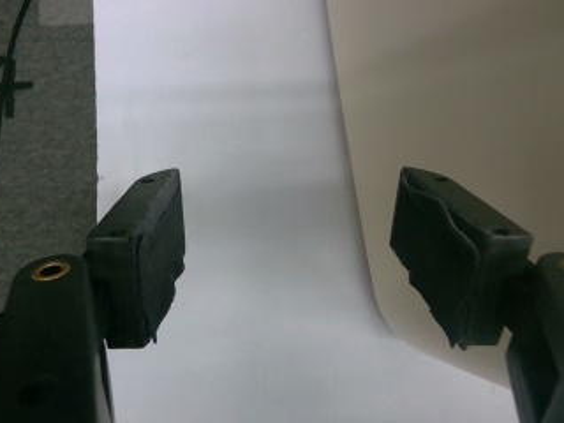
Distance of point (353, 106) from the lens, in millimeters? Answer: Somewhere near 199 millimeters.
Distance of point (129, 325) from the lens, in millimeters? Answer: Somewhere near 77 millimeters.
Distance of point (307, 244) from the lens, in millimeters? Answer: Somewhere near 198 millimeters.
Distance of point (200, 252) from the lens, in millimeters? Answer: Somewhere near 190 millimeters.
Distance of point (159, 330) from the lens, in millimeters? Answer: Somewhere near 180 millimeters.
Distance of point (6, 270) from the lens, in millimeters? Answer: Somewhere near 777 millimeters.
